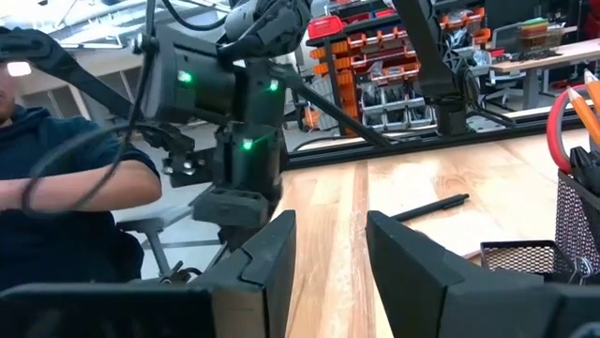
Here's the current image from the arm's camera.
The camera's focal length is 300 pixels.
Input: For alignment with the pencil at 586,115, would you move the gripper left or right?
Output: right
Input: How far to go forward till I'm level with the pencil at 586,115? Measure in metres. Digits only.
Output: 0.117
